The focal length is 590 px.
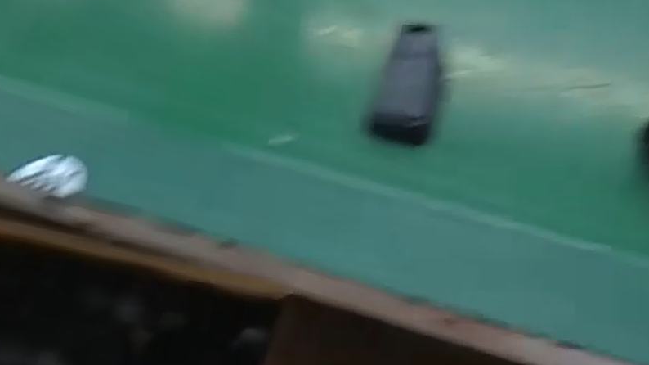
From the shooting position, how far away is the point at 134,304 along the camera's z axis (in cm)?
63.2

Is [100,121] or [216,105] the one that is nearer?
[100,121]

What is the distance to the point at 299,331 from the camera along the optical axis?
64.7 cm

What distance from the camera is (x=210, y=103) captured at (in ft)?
5.030

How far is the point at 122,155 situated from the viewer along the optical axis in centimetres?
132.9

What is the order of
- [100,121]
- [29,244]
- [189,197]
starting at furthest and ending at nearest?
[189,197] → [100,121] → [29,244]

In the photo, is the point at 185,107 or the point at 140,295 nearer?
the point at 140,295

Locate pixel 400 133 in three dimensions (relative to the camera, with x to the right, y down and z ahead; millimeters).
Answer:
(47, -30, 357)

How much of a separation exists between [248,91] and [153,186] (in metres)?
0.336

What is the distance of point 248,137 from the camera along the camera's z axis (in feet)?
4.889

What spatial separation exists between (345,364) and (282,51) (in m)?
0.893

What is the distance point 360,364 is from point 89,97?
0.871 metres

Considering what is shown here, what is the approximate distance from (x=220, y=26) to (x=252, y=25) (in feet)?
0.256

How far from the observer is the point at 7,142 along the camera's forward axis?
3.681 feet

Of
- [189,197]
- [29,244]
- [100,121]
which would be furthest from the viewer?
[189,197]

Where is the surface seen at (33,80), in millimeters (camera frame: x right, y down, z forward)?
(-567, -198, 1196)

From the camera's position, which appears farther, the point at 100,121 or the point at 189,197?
the point at 189,197

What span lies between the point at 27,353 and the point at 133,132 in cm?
82.3

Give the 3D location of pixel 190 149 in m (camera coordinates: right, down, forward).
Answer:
(-0.324, -0.080, 1.459)

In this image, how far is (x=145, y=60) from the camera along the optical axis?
141.3 cm

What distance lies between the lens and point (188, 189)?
142.1 cm

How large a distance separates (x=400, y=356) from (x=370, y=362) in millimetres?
47

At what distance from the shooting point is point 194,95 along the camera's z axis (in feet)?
4.962
